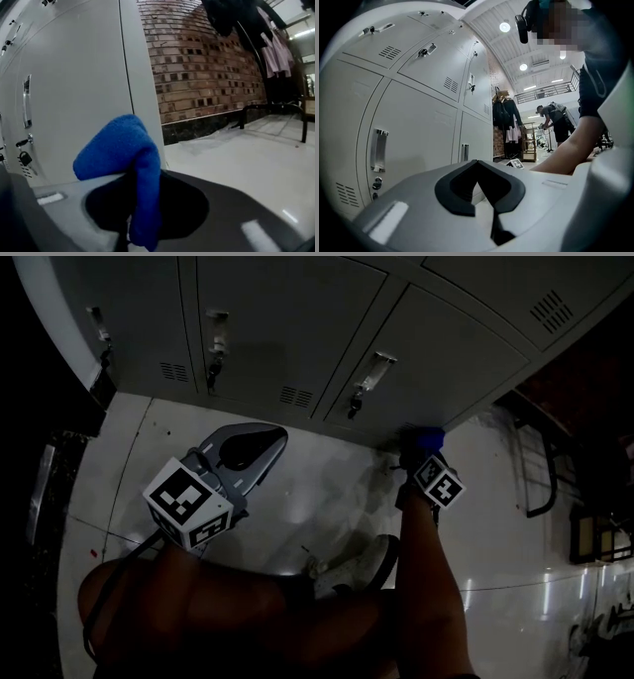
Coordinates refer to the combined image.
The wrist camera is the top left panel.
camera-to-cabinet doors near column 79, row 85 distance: 0.090 m
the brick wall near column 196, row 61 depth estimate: 0.543 m
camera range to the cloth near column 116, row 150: 0.082 m
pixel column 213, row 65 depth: 0.565 m
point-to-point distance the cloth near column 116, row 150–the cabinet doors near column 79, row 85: 0.101 m
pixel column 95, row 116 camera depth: 0.100 m
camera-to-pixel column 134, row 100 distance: 0.104 m
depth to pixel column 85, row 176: 0.063 m
